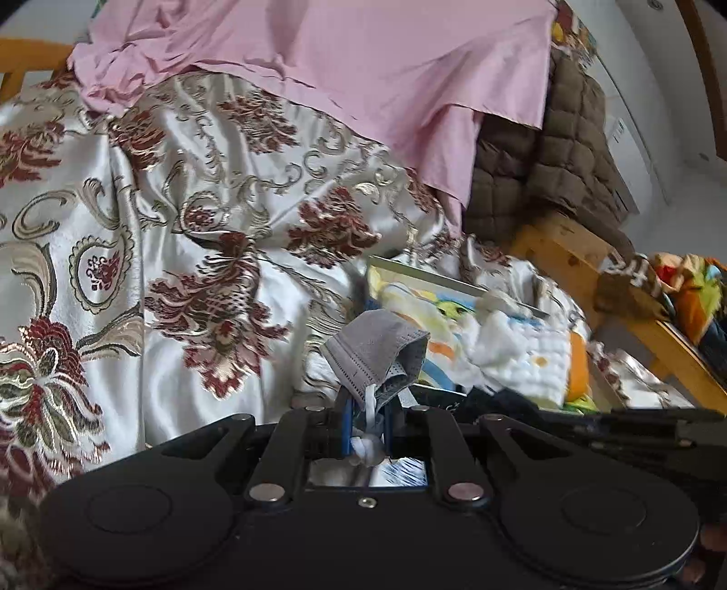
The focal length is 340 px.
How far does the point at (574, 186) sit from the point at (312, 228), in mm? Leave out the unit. 618
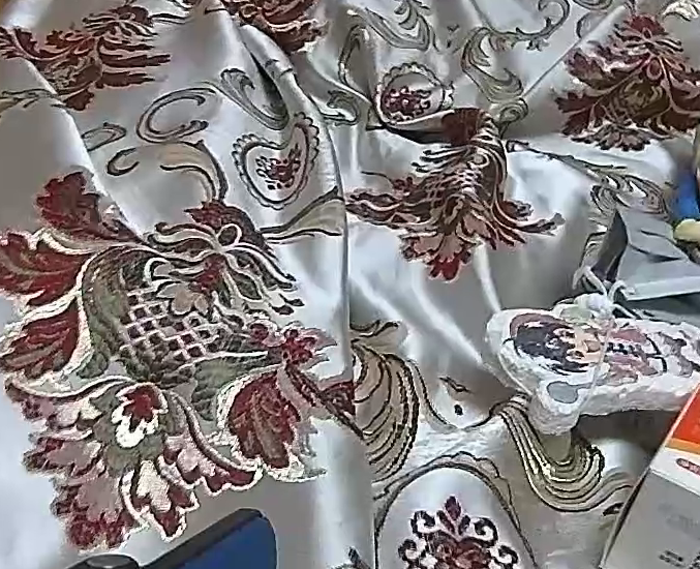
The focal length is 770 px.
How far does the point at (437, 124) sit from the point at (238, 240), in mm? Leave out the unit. 243
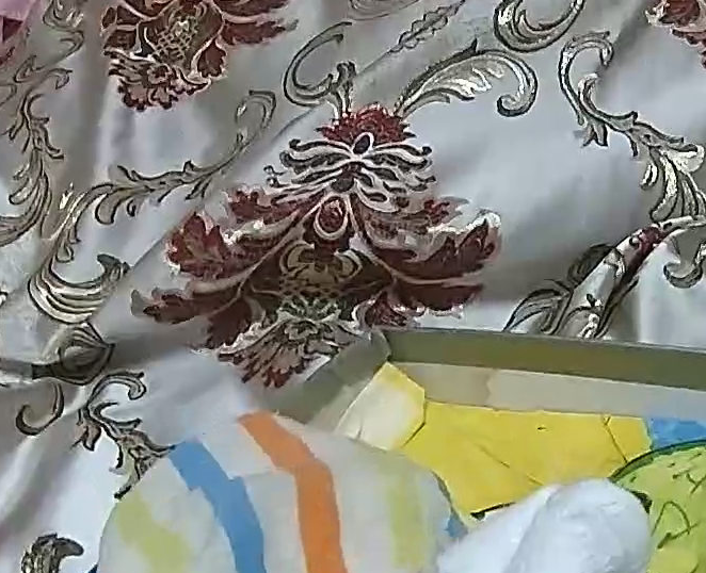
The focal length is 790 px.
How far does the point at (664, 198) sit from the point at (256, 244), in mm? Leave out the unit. 200
